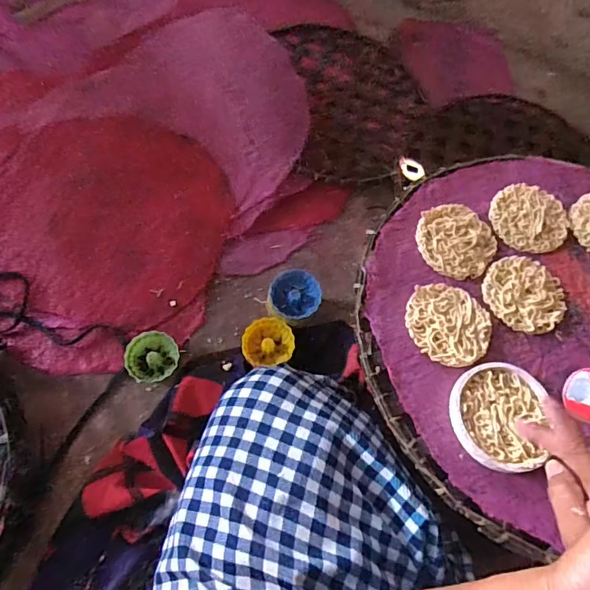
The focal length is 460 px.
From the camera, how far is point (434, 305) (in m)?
0.412

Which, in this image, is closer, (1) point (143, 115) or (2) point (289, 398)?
(2) point (289, 398)

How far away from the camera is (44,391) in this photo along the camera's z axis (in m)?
0.556

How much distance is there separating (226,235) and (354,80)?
0.378m

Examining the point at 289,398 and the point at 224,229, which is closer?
the point at 289,398

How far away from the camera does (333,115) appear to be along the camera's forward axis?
77.5 cm

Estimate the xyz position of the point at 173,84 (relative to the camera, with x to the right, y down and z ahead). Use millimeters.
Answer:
(-190, -330, 725)

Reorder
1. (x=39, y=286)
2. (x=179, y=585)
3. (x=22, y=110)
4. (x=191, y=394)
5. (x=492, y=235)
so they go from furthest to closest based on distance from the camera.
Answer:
(x=22, y=110) → (x=39, y=286) → (x=191, y=394) → (x=492, y=235) → (x=179, y=585)

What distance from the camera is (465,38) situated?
34.84 inches

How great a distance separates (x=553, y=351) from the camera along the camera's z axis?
1.377 ft

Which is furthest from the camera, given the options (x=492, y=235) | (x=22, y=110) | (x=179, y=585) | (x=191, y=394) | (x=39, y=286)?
(x=22, y=110)

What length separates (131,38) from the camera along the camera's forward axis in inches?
29.92

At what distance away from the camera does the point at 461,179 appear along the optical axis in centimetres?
48.0

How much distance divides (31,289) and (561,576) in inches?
24.84

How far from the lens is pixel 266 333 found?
591mm

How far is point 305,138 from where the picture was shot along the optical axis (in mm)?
701

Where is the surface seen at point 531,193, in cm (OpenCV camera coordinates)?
(23.9, -10.3, 46.9)

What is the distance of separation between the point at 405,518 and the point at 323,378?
0.187 m

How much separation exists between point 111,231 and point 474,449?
524 millimetres

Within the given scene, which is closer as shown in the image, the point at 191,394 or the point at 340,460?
the point at 340,460

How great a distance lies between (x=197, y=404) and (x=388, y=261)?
289 mm

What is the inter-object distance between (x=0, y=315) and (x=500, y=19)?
3.226 ft

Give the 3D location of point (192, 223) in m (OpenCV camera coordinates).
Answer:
(-0.146, -0.102, 0.660)
